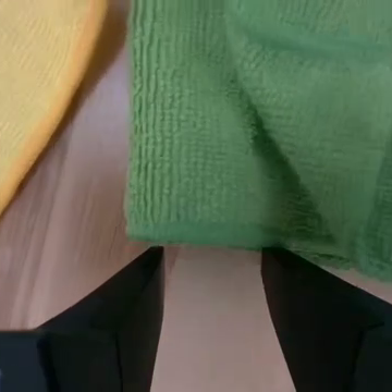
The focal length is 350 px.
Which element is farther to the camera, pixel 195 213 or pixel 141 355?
pixel 195 213

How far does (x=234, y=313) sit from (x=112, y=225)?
5.0cm

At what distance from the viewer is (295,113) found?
3.84 inches

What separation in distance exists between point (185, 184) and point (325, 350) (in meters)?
0.054

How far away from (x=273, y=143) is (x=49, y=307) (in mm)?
95

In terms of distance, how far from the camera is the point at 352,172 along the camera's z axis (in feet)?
0.326

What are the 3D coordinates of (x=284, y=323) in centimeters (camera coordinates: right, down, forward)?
(2.2, 3.2, 8.8)

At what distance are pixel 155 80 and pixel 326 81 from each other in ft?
0.153

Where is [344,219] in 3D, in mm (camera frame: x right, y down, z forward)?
(42, 7, 101)

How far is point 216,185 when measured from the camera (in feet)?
0.335

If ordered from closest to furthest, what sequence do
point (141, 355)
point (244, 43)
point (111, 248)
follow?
1. point (141, 355)
2. point (244, 43)
3. point (111, 248)

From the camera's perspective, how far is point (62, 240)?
119mm

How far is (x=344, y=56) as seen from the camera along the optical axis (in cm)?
9.8

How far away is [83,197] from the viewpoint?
0.116 metres

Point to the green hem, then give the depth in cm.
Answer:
(263, 235), 10.4 cm

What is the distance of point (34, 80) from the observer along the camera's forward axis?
107 millimetres

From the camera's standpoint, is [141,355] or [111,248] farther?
[111,248]

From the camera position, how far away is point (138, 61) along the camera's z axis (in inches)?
3.89
